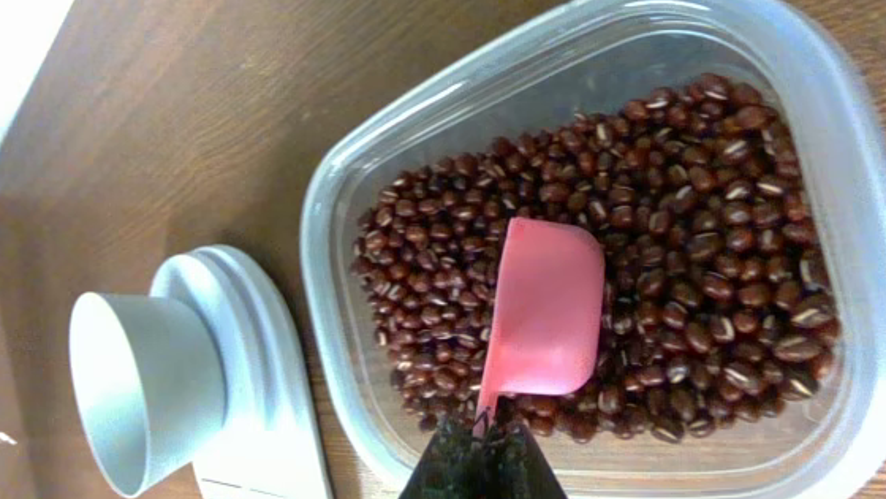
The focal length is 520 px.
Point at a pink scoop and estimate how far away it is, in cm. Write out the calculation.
Location: (546, 322)
Edge pixels: (534, 394), (561, 225)
Apparent size = sqrt((561 - 534)^2 + (394 - 225)^2) = 171 px
Real size: about 3.9 cm
Distance from the camera = focal length * real size / apparent size = 520 * 3.9 / 171 = 11.9 cm
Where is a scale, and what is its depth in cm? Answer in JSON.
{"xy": [257, 463], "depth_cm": 32.4}
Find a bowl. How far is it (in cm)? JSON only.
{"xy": [654, 30], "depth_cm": 10.7}
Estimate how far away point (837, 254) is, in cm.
8.9
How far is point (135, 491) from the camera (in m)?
0.292
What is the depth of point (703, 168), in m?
0.134
